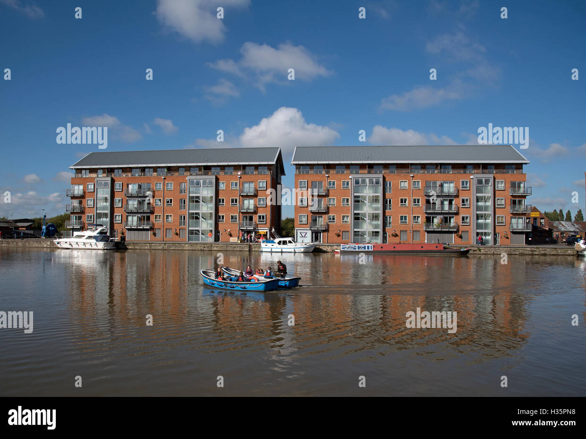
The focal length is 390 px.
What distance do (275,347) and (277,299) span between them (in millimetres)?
9458

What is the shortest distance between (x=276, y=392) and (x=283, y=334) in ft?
18.5

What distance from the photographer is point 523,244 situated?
75.9m

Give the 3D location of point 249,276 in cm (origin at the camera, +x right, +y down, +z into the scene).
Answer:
(-319, 416, 2835)

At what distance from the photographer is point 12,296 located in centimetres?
2467

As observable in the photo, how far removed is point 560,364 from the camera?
1384cm

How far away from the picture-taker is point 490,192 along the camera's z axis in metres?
76.1

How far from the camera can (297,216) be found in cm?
7938

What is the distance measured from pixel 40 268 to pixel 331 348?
38601mm

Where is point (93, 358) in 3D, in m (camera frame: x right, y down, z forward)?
(-7.08, 4.94, 13.73)

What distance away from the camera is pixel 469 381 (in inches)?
484

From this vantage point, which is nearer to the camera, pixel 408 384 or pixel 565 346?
pixel 408 384

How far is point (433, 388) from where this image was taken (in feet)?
38.5

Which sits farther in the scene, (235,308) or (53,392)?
(235,308)

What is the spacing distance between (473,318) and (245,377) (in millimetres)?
13333

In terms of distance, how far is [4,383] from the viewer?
38.5 ft

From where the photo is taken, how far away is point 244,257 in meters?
61.1

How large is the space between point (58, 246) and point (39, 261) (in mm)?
33666

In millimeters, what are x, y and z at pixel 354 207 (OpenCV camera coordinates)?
(12395, -2476, 77975)
